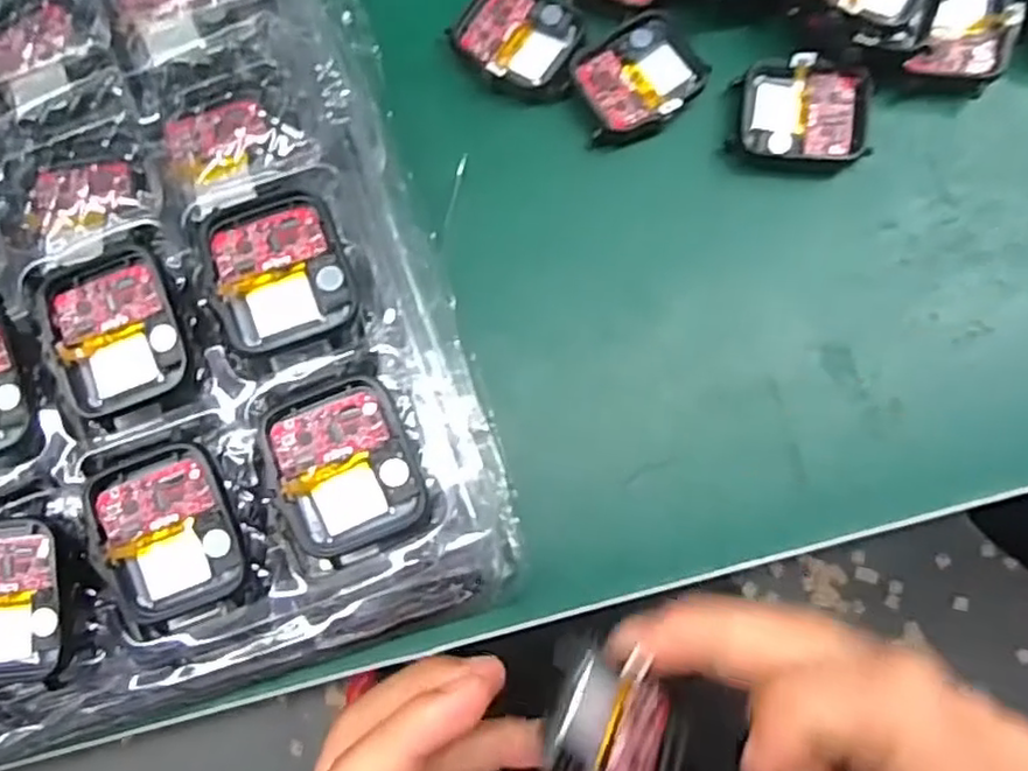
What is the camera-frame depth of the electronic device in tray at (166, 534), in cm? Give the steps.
Opposite edges: (134, 463), (189, 612)
True size parallel to the image plane ≈ 4.3 cm
Size in the image = √((189 − 134)² + (612 − 463)²) = 159 px
Focal length ≈ 750 px
Distance = focal length × true size / size in the image = 750 × 4.3 / 159 = 20.3 cm
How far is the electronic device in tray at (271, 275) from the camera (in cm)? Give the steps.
Opposite edges: (253, 207), (301, 341)
True size parallel to the image plane ≈ 3.9 cm
Size in the image = √((301 − 253)² + (341 − 207)²) = 142 px
Distance = focal length × true size / size in the image = 750 × 3.9 / 142 = 20.6 cm
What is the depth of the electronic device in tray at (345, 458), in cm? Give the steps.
Opposite edges: (309, 400), (368, 546)
True size parallel to the image plane ≈ 4.2 cm
Size in the image = √((368 − 309)² + (546 − 400)²) = 157 px
Distance = focal length × true size / size in the image = 750 × 4.2 / 157 = 20.1 cm
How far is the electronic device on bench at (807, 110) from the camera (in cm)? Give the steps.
Opposite edges: (735, 110), (868, 110)
True size parallel to the image plane ≈ 4.7 cm
Size in the image = 868 − 735 = 133 px
Distance = focal length × true size / size in the image = 750 × 4.7 / 133 = 26.5 cm
